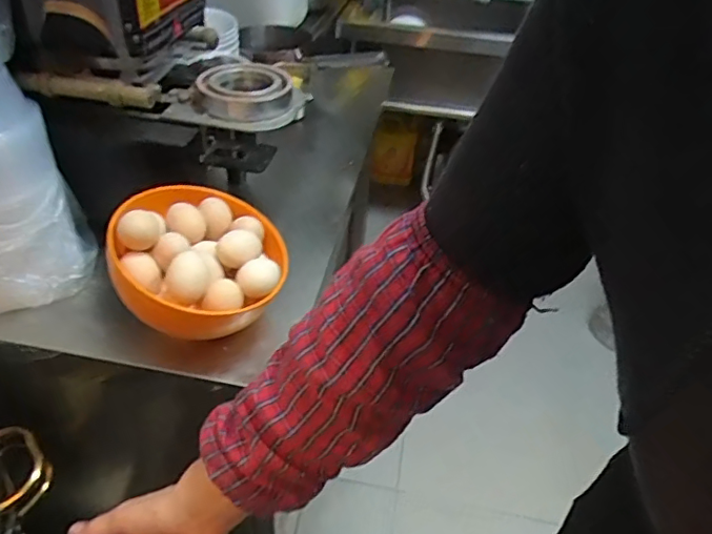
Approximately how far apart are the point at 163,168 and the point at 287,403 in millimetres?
571

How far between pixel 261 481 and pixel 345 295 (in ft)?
0.52

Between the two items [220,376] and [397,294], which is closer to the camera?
[397,294]

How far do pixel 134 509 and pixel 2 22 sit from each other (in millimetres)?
514

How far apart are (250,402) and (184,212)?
1.091 feet

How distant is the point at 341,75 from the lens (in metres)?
1.30

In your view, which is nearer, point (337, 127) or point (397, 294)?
point (397, 294)

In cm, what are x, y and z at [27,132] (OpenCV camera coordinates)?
(-36.7, -15.0, 64.2)

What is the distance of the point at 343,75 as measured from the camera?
4.311ft

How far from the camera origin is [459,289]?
32.3 cm

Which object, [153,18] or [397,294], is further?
[153,18]

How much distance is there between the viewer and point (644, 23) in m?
0.22

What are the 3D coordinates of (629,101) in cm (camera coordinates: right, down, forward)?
(10.5, -6.4, 23.2)

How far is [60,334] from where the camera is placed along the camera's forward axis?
2.212ft

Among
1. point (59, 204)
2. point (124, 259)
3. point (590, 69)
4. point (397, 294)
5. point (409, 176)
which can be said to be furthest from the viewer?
point (409, 176)

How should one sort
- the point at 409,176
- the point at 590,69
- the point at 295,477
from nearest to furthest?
the point at 590,69 → the point at 295,477 → the point at 409,176

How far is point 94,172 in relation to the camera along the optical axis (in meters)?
0.78

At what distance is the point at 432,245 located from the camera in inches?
12.81

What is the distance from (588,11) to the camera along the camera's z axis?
0.23 m

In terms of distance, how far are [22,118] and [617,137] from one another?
25.01 inches

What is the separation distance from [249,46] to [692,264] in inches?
46.44

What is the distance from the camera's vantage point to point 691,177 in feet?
0.74

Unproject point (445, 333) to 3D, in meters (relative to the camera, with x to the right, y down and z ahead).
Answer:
(0.051, 0.038, 0.337)
